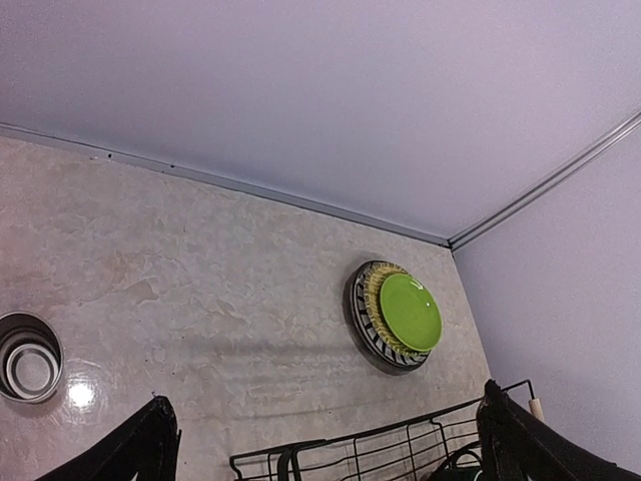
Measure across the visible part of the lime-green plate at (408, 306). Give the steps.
Actual span ≈ 14.9 cm
Edges: (387, 277), (433, 346)
Apparent span = √((433 - 387)² + (346 - 277)²) = 83 px
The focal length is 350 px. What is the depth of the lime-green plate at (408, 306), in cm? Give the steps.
Distance = focal length · actual span / apparent span = 350 · 14.9 / 83 = 62.8 cm
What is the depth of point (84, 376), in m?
0.294
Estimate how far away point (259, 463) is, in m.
0.361
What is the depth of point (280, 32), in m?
0.372
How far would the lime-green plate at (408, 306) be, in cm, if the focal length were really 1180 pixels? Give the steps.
Distance = focal length · actual span / apparent span = 1180 · 14.9 / 83 = 211.8 cm
